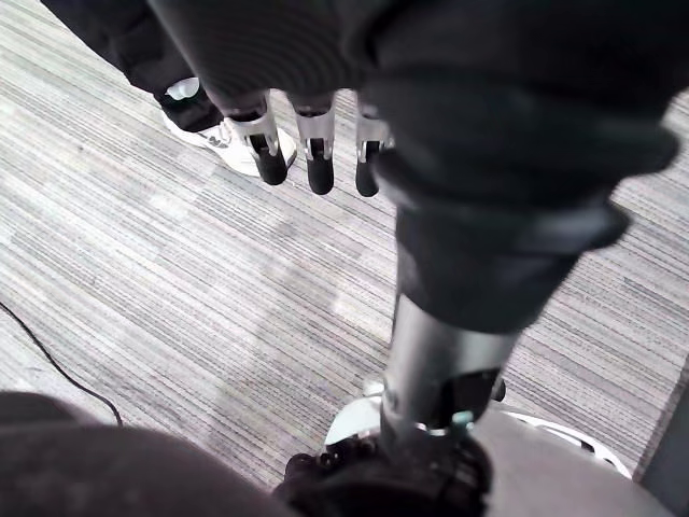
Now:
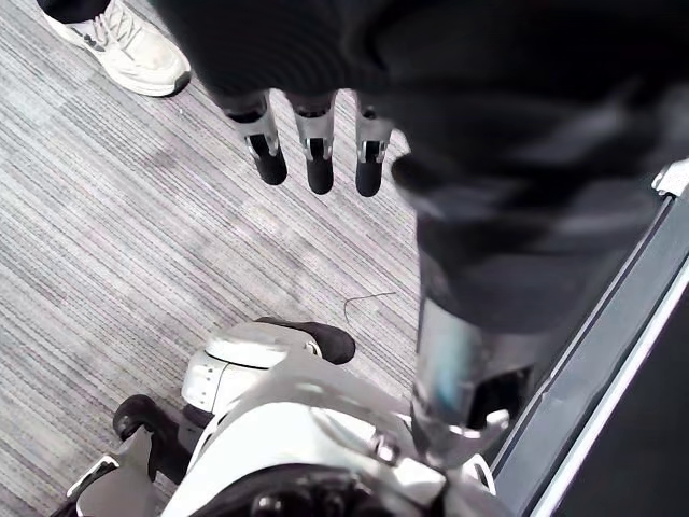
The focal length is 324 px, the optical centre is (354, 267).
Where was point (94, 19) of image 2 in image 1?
[219, 123]
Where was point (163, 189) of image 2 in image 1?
[289, 255]
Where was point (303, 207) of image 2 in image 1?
hidden
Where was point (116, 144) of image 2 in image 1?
[245, 224]
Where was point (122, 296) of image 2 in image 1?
[271, 360]
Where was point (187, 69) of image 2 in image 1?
[293, 145]
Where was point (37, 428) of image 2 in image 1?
hidden
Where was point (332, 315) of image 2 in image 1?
hidden
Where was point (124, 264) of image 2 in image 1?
[268, 330]
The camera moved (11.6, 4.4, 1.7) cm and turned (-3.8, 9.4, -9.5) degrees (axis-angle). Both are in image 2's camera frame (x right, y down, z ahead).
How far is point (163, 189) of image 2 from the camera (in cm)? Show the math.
Same point in image 1: (289, 255)
Lens distortion: small
Without the rotation = (289, 255) rotated by (3.8, -9.4, 9.5) degrees = (236, 217)
Parallax in x = 236 - 163 = 73 px
Pixels from centre = 236 - 354 = -118 px
Depth = (focal length * move right - pixels from centre * move ahead) / parallax = (324 * 11.6 - (-118) * 1.7) / 73 = (3758.4 - (-200.6)) / 73 = 3959 / 73 = 54.2 cm
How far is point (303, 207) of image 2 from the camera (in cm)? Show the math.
Same point in image 1: hidden, so can't triangulate
Depth by eye ≈ 58.2 cm
